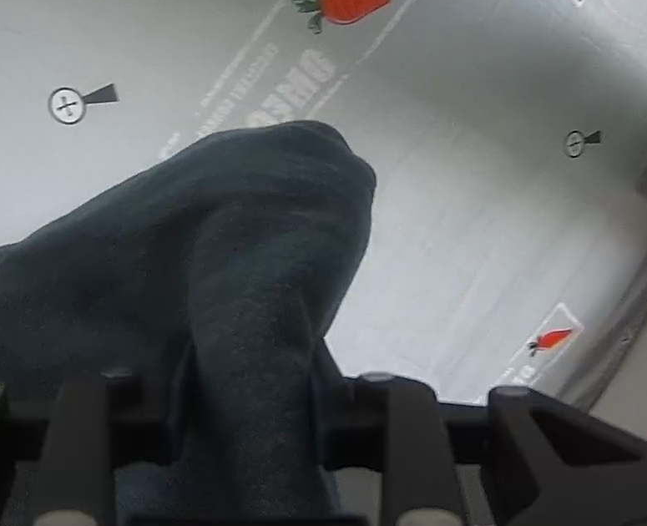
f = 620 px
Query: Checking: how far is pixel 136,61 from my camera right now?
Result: About 40.5 cm.
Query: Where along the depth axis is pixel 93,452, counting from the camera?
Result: About 7.1 cm.
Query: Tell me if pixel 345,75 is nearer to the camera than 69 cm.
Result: Yes.
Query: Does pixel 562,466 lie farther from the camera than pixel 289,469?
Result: No.
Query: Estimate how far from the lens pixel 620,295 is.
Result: About 68.3 cm.
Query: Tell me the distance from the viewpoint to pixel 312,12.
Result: About 41.9 cm.
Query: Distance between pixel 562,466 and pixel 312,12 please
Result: About 40.7 cm.
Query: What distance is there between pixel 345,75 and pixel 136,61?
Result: About 15.6 cm.
